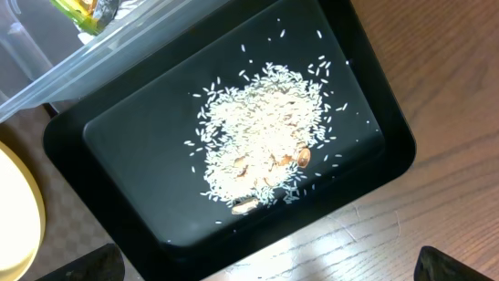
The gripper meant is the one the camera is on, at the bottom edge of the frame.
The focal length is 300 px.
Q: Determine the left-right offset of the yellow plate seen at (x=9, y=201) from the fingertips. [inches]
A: 10.1 inches to the left
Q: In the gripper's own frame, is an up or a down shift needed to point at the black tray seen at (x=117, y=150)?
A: Down
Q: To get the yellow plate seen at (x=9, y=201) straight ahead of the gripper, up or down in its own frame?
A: Down
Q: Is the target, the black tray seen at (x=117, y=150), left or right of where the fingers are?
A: Left
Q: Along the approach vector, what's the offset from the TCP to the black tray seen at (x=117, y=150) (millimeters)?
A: 188 millimeters
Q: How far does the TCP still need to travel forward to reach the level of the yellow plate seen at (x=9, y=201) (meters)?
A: 0.177 meters
